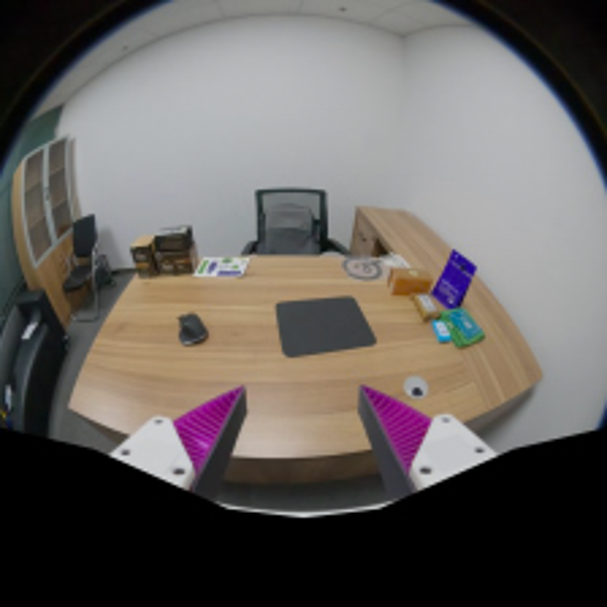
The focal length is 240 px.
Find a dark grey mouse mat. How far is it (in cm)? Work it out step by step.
Pixel: (323, 329)
Edges: (281, 330), (364, 320)
Apparent size = sqrt((364 - 281)**2 + (330 - 320)**2) = 84 px
Actual size ~ 24.5 cm
Depth = focal length * actual size / apparent size = 240 * 24.5 / 84 = 70.0 cm
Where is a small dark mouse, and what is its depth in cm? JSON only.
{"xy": [196, 329], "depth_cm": 57.8}
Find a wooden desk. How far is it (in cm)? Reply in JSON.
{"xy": [163, 367], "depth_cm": 50.8}
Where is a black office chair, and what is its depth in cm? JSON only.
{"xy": [288, 220], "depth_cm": 124.2}
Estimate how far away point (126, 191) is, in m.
1.547
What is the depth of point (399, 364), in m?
0.572
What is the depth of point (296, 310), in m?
0.705
